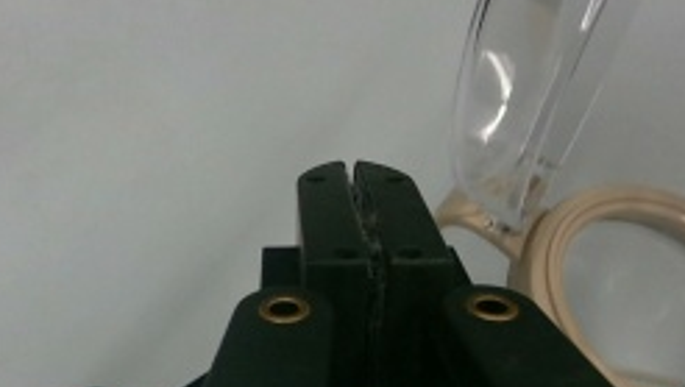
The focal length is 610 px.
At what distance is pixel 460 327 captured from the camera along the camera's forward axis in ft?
0.243

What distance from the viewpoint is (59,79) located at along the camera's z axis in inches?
11.73

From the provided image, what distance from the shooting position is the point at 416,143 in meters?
0.315

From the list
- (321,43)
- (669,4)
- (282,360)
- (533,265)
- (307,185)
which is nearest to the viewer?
(282,360)

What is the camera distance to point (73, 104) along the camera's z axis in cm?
29.0

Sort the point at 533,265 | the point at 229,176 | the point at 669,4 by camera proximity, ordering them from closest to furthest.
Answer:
the point at 533,265, the point at 229,176, the point at 669,4

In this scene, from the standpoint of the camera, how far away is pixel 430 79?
1.135 feet

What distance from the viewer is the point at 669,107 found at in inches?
14.44

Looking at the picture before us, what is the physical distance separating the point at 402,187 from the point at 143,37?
0.843ft

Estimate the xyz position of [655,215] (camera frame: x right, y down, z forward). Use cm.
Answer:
(9.5, 0.7, 19.0)

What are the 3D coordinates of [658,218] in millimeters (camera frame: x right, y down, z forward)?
(96, 8, 190)

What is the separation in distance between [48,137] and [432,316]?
249 mm

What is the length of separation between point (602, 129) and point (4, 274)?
1.015 ft

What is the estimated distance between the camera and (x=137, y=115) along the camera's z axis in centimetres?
29.3

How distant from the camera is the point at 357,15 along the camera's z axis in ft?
1.207

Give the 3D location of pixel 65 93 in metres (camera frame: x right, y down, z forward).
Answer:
(-0.137, -0.049, 0.293)

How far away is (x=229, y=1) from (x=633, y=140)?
24.1 centimetres

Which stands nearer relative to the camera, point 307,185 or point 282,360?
point 282,360

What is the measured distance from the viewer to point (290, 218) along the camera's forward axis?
27.5 cm

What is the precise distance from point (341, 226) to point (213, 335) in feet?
0.520

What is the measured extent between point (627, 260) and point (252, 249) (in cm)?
15.4

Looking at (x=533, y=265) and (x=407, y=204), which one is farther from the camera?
(x=533, y=265)
